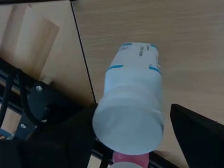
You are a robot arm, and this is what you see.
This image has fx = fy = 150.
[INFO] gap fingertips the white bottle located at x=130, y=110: 32 mm
